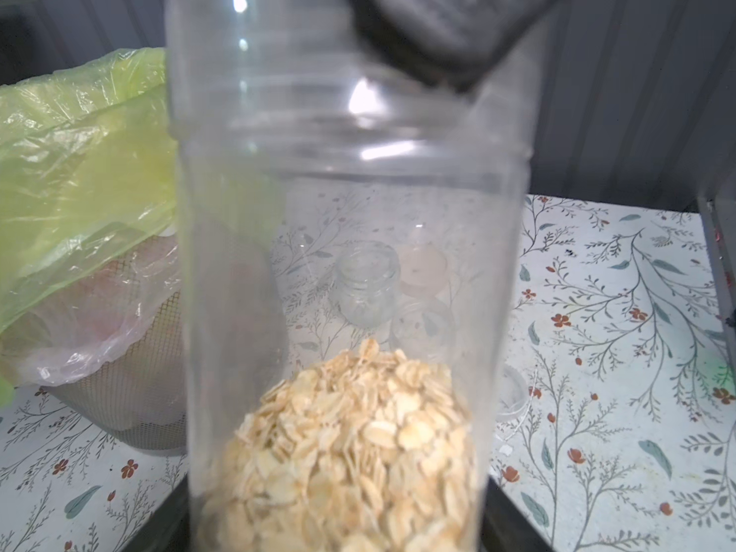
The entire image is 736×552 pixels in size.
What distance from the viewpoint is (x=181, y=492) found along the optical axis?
7.1 centimetres

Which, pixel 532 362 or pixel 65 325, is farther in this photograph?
pixel 532 362

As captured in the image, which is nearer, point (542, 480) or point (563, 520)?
point (563, 520)

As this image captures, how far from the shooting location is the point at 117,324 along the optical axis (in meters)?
0.191

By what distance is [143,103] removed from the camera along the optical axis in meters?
0.158

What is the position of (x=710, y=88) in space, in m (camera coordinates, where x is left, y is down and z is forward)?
(-0.419, -0.218, 0.462)

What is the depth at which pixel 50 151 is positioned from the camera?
0.134 meters

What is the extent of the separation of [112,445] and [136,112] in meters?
0.338

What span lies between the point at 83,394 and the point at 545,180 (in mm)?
680

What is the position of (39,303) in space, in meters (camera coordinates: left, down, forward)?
(0.176, 0.014, 0.160)

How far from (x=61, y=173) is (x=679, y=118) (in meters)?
0.670

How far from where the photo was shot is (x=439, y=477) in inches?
2.46

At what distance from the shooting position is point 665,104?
0.488 m

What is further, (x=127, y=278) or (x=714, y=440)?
(x=714, y=440)

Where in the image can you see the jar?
(347, 214)

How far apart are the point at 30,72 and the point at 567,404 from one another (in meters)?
0.696

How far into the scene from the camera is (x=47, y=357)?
6.99 inches

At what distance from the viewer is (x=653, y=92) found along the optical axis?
0.485m
